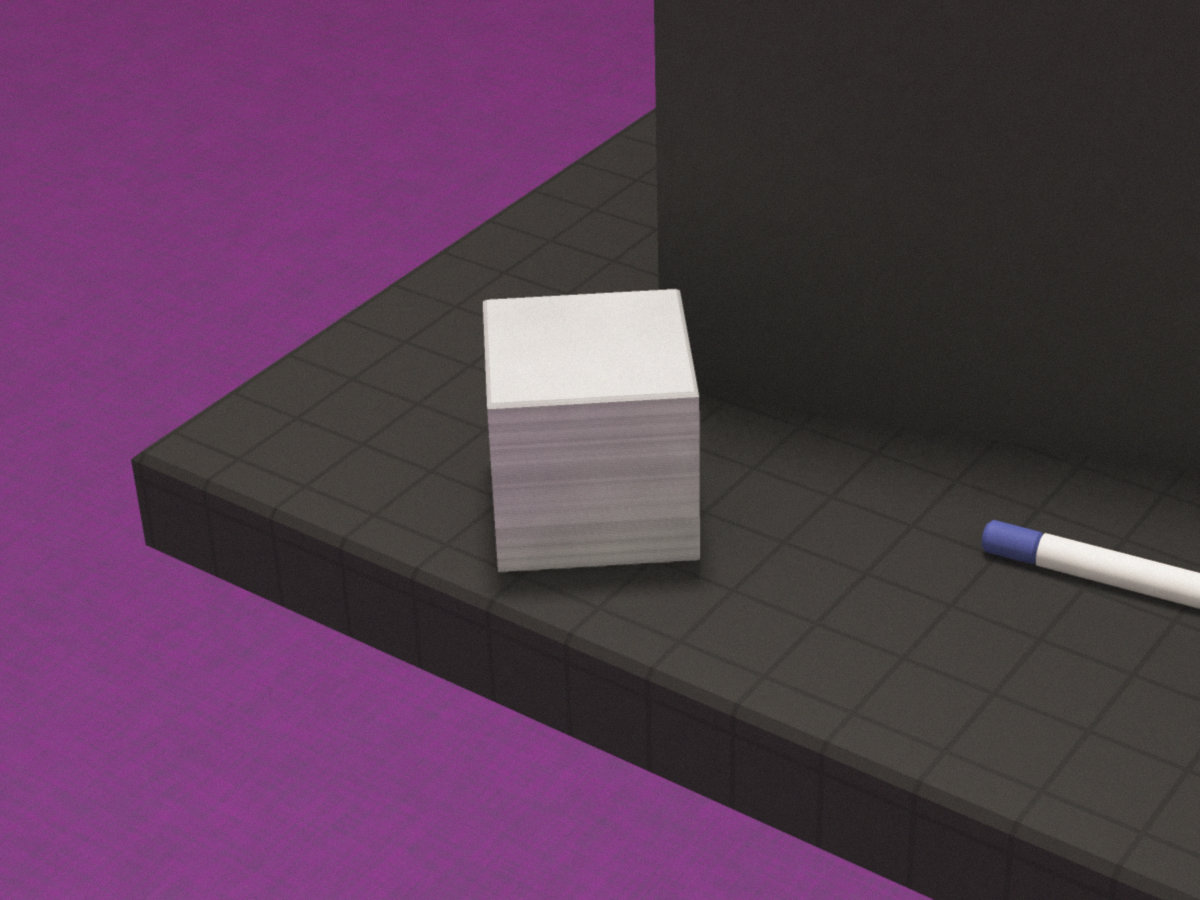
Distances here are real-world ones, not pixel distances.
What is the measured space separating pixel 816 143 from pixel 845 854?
6.37 inches

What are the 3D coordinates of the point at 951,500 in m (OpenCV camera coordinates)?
(0.082, 0.012, 0.537)

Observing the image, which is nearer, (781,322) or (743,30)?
(743,30)

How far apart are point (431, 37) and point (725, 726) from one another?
2119mm

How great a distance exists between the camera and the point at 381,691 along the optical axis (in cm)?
161.5

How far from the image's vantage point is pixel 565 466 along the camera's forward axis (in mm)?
503

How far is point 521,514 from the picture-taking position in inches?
20.06

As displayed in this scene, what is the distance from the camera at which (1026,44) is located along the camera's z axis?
1.639ft

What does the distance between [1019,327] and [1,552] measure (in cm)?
134.9

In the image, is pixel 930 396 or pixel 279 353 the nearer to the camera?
pixel 930 396

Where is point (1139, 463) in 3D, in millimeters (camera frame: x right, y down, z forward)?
(128, 3, 548)

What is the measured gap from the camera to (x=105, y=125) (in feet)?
7.778

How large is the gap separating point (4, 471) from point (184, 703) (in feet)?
1.137

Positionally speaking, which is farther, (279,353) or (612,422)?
(279,353)

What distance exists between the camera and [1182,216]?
1.673 feet

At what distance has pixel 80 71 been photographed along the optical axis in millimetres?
2481

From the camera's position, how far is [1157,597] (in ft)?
1.653

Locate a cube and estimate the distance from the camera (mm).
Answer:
[592,430], 498 mm
